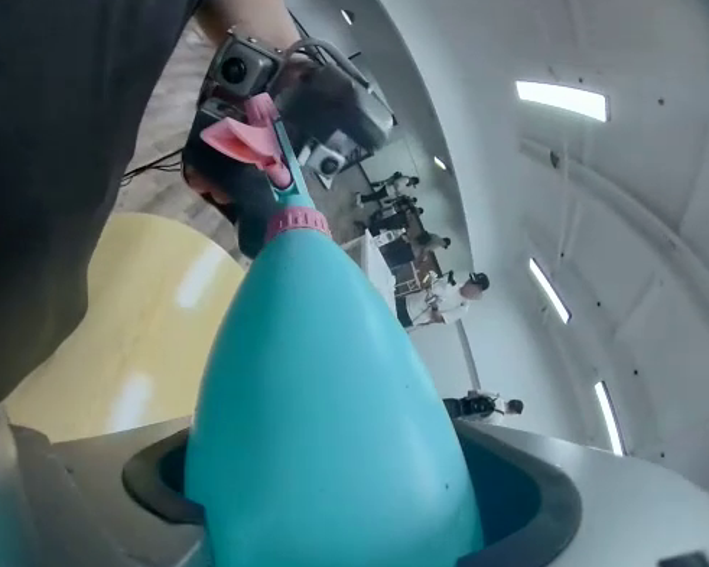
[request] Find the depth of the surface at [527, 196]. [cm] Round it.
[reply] ~384 cm
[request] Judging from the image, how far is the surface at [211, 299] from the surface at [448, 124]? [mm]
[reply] ~4657 mm
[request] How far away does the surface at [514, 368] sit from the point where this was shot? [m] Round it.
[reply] ~3.93 m
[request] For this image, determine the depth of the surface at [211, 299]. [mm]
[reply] ~509 mm
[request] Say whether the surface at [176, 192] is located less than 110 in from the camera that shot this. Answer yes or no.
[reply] yes
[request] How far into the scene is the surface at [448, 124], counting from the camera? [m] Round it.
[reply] ~3.44 m
